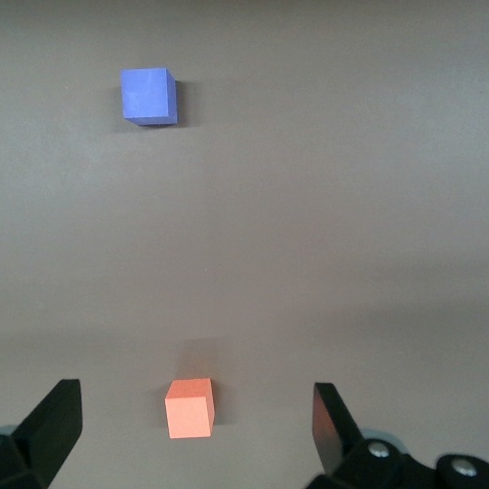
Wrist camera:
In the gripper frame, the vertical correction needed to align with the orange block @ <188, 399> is 8.2 inches down.
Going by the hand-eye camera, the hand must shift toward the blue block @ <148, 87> up.
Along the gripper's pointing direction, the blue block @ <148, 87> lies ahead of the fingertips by 14.4 inches.
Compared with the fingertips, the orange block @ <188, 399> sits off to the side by 1.6 inches to the left.
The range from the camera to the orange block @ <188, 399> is 22.3 inches.
